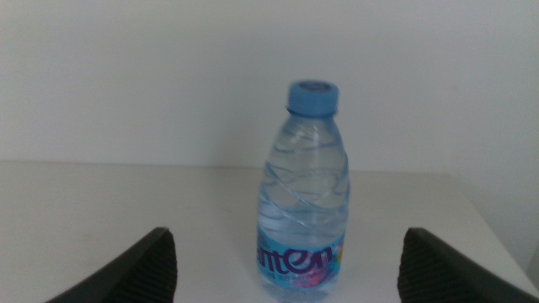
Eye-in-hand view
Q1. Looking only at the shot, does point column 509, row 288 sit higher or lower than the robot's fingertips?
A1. lower

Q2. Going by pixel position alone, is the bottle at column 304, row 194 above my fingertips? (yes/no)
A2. yes

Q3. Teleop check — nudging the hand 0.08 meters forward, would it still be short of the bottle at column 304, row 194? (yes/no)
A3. yes

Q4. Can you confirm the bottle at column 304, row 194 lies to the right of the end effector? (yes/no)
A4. yes

